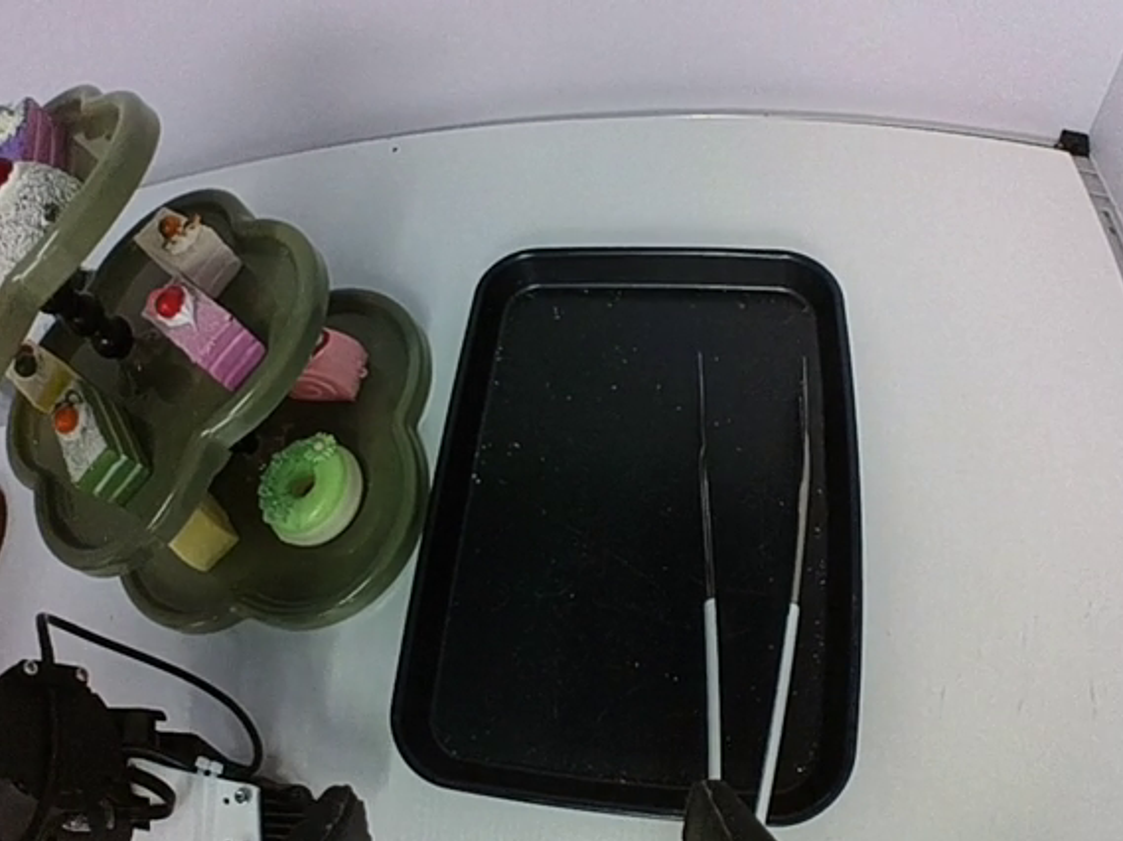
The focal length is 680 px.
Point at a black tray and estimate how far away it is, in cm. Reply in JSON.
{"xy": [551, 686], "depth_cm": 35.6}
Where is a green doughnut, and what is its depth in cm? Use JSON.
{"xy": [310, 484], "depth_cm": 41.6}
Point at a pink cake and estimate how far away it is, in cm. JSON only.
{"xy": [200, 326], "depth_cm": 28.6}
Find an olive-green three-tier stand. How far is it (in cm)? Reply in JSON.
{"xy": [210, 439], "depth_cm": 28.8}
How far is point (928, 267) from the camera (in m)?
0.409
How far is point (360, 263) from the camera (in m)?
0.513
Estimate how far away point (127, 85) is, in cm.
53.7
